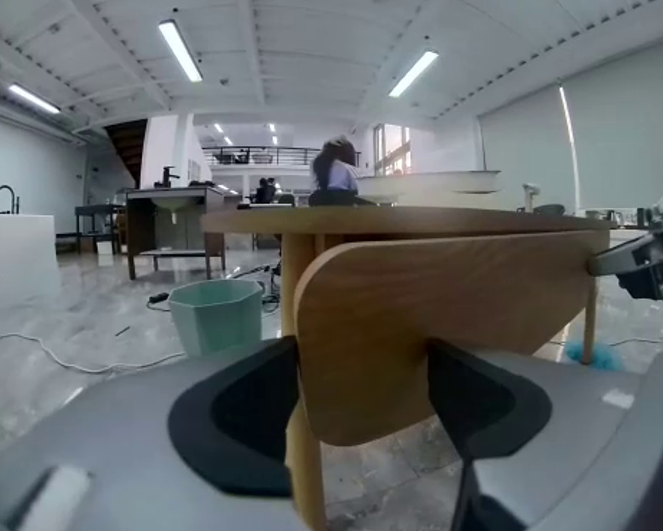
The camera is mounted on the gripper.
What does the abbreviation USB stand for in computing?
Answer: Universal Serial Bus
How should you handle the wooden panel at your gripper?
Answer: Hold it firmly by its edge and move it slowly so it doesn't knock against the table.
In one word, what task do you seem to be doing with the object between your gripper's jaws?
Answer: Grasping
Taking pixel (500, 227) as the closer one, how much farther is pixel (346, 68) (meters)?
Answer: 2.41
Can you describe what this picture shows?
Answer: A gripper's jaws are at a rounded wooden panel beside a wooden table in a bright white workspace, with a green bin on the floor and a long-haired person in the background.
